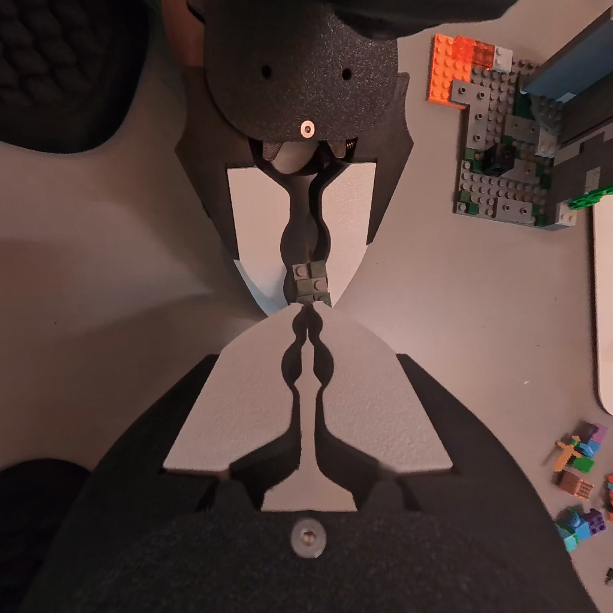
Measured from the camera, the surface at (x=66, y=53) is 18 cm away.
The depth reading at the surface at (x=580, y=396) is 26 cm.
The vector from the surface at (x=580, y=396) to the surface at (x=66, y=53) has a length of 44 cm.
